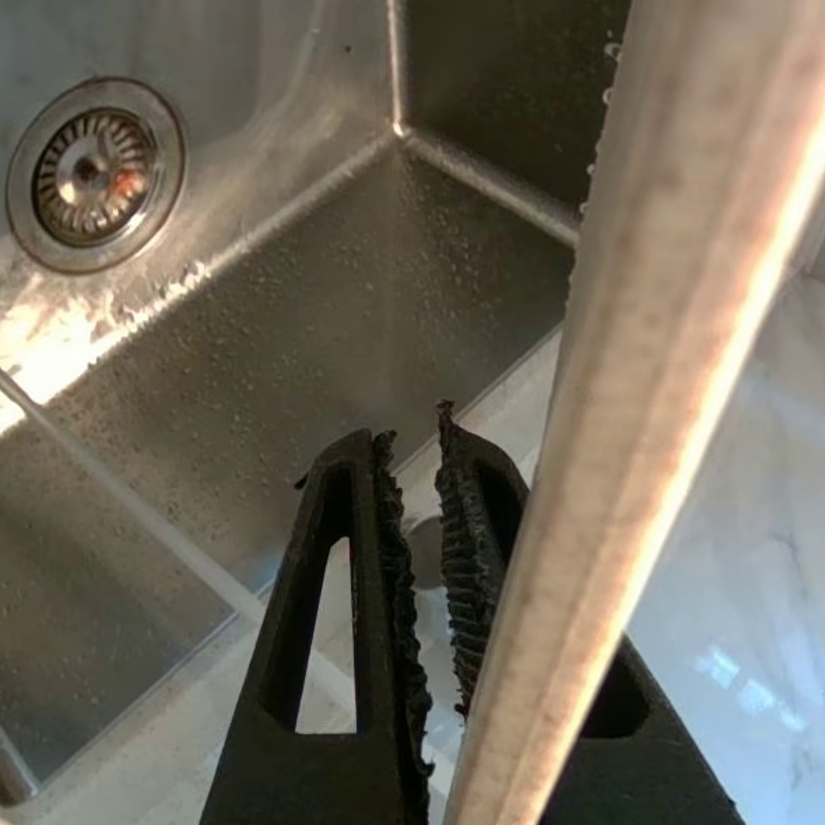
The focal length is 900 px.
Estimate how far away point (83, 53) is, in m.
0.459
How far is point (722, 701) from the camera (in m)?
0.544
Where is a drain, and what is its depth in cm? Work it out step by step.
Location: (99, 150)
Endpoints: (35, 256), (156, 95)
Size in pixels = sqrt((156 - 35)^2 + (256 - 95)^2) = 201 px
Actual size: about 11.4 cm
Depth = focal length * actual size / size in pixels = 900 * 11.4 / 201 = 51.0 cm
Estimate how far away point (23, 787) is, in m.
0.457
